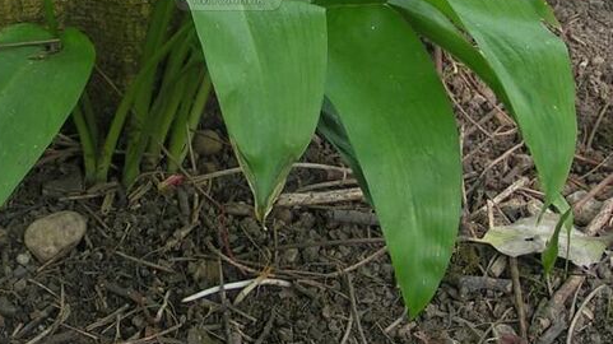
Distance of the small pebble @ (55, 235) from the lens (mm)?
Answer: 683 millimetres
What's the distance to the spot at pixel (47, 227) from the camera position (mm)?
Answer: 684 millimetres
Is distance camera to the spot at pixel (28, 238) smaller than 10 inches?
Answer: No
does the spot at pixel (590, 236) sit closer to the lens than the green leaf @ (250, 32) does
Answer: No
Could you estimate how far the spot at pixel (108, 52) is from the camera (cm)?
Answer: 70.9 centimetres
